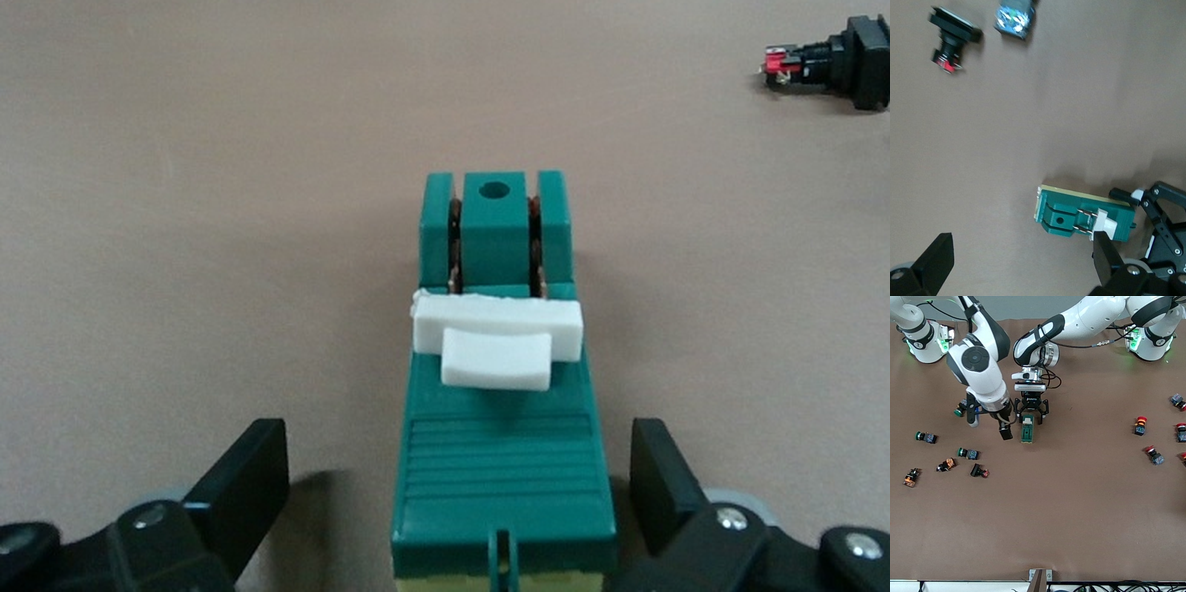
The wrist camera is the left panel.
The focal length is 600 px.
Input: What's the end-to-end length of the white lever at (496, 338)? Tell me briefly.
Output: My estimate is 3.7 cm.
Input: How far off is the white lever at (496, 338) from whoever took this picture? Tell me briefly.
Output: 12.7 cm or so.
